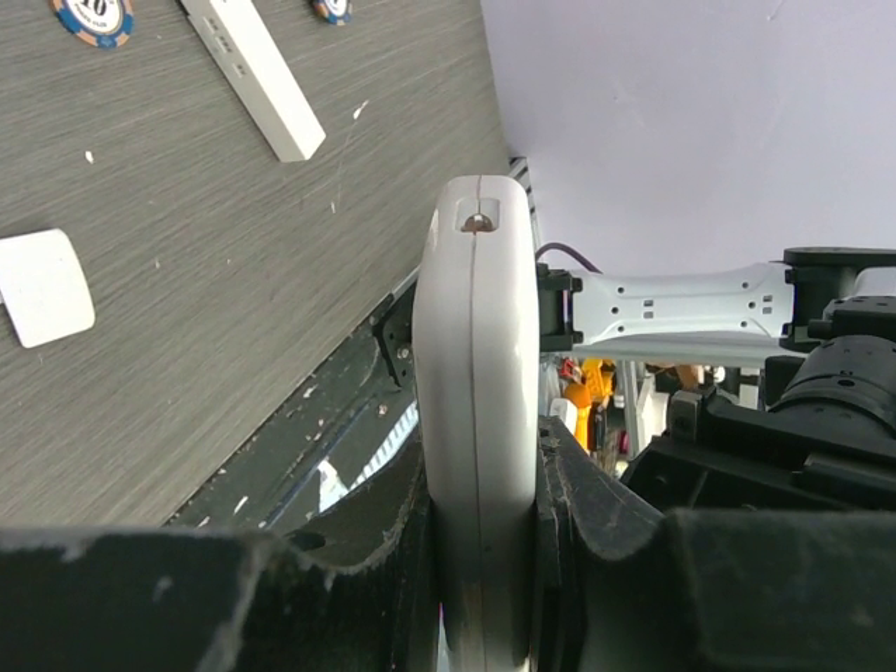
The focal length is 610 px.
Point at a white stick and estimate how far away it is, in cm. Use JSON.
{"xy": [254, 77], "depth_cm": 36.1}
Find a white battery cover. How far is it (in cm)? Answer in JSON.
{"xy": [41, 288], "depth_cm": 27.5}
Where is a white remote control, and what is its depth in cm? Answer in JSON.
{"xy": [476, 422], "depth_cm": 8.2}
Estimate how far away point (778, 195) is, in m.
0.737
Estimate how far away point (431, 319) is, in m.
0.078
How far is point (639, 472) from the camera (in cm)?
20.6
